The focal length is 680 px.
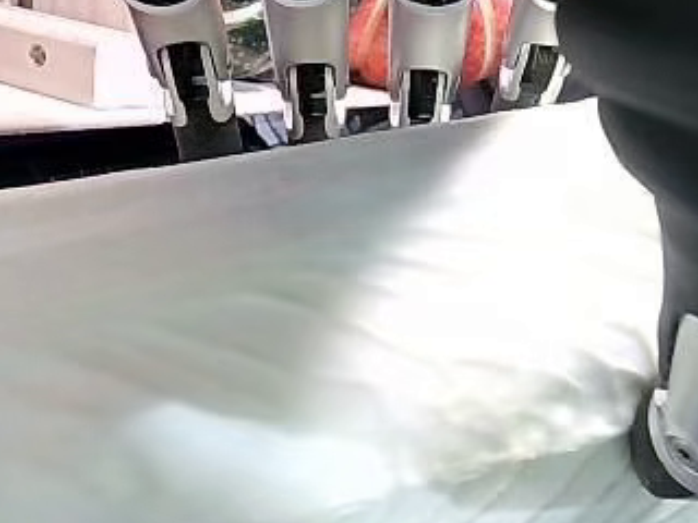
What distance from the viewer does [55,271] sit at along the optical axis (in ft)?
0.339

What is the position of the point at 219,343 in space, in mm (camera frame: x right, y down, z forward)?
(-19, 12, 100)

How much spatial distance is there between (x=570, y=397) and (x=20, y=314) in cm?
8.1

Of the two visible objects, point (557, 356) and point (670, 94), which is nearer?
point (670, 94)

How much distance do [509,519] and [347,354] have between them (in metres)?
0.033

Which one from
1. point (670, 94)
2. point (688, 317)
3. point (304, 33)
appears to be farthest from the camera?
point (304, 33)

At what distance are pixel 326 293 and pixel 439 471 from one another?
3.1 cm

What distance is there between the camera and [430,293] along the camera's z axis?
0.106 m

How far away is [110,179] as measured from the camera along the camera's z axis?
4.42 inches

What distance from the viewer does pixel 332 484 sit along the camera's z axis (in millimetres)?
90

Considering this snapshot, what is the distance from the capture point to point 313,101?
0.164 metres

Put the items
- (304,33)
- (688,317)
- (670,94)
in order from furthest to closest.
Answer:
(304,33) → (688,317) → (670,94)

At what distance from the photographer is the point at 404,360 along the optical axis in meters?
0.100

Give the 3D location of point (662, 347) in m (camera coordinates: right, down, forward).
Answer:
(0.040, 0.011, 0.086)

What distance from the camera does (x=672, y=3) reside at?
0.162ft

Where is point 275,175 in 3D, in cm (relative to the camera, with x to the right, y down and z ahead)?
(-1.2, -1.4, 11.4)

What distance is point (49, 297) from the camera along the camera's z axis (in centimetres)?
10.1

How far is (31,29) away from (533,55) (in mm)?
232

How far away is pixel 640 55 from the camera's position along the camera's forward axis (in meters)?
0.054

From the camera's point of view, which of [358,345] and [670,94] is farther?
[358,345]

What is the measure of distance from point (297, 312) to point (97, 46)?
218mm

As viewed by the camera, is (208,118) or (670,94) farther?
(208,118)

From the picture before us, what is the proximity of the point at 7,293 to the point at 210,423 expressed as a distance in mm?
36
